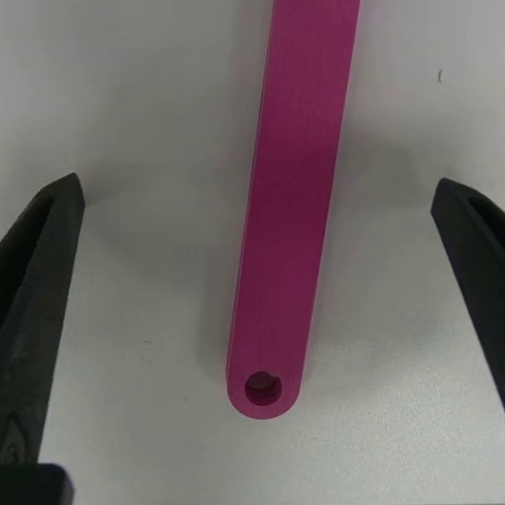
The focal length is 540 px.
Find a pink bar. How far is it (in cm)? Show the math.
Location: (277, 313)
Edge pixels: (254, 163), (333, 174)
Size in pixels = sqrt((333 - 254)^2 + (174 - 163)^2) = 80 px
Physical size ≈ 1.8 cm
Distance from the camera = focal length * physical size / size in pixels = 540 * 1.8 / 80 = 12.2 cm
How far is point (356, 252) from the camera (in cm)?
13.2
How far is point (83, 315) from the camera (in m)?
0.133
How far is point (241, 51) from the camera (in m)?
0.123
